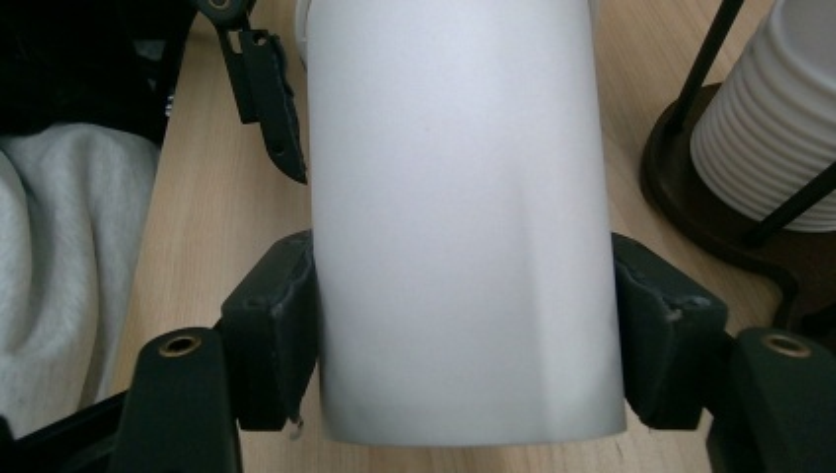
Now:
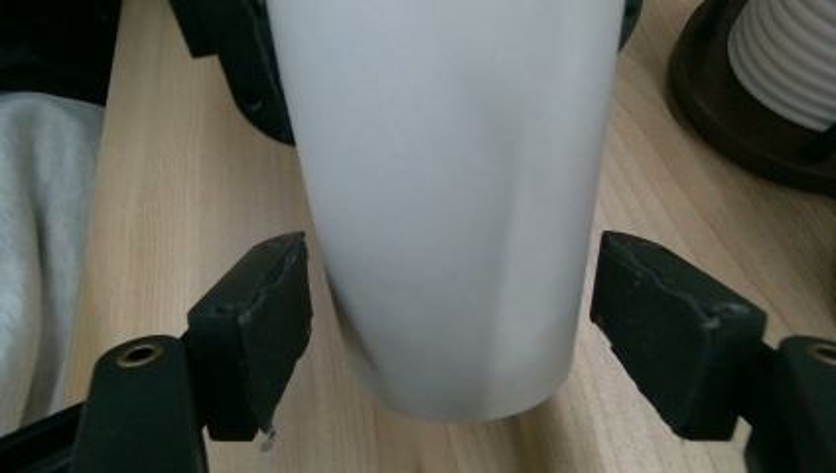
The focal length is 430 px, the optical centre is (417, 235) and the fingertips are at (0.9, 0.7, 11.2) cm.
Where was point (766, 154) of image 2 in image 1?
[714, 237]
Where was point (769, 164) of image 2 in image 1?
[718, 245]
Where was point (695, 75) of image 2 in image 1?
[662, 165]
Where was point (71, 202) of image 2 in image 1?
[118, 214]
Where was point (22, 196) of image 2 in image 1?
[83, 207]
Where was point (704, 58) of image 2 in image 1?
[671, 150]
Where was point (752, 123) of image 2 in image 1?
[705, 209]
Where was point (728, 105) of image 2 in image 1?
[687, 192]
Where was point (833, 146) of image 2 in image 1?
[767, 235]
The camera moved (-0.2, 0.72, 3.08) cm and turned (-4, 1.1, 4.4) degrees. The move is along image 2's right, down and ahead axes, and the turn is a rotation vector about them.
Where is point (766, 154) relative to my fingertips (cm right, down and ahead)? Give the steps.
Match in image 1: (714, 237)
Lens distortion: small
With the camera's turn undone = (714, 237) rotated by (4, -1.1, -4.4) degrees = (701, 185)
Shift in x = 701 - 766 = -65 px
Pixels from centre = 701 - 417 = 284 px
Depth = (focal length × move right - pixels from centre × move ahead) / shift = (430 × (-0.2) - 284 × 3.08) / (-65) = (-86 - 874.72) / (-65) = -960.72 / (-65) = 14.8 cm
Right of the camera = (x - centre x) × depth / focal length = (766 - 417) × 14.8 / 430 = 12.0 cm
Down from the camera = (y - centre y) × depth / focal length = (154 - 235) × 14.8 / 430 = -2.8 cm
Offset = (right, down, depth) - fingertips = (12.0, -2.8, 14.8) - (0.9, 0.7, 11.2) = (11.1, -3.5, 3.6) cm
Would the fingertips close on that exact spot? no
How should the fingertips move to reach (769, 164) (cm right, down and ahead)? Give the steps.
Match in image 1: (718, 245)
Lens distortion: small
With the camera's turn undone = (718, 245) rotated by (4, -1.1, -4.4) degrees = (705, 192)
Shift in x = 705 - 769 = -64 px
Pixels from centre = 705 - 417 = 288 px
Depth = (focal length × move right - pixels from centre × move ahead) / shift = (430 × (-0.2) - 288 × 3.08) / (-64) = (-86 - 887.04) / (-64) = -973.04 / (-64) = 15.2 cm
Right of the camera ≈ 12.6 cm
Down from the camera ≈ -2.6 cm
Offset = (right, down, depth) - fingertips = (12.6, -2.6, 15.2) - (0.9, 0.7, 11.2) = (11.7, -3.3, 4.0) cm
Would the fingertips close on that exact spot? no
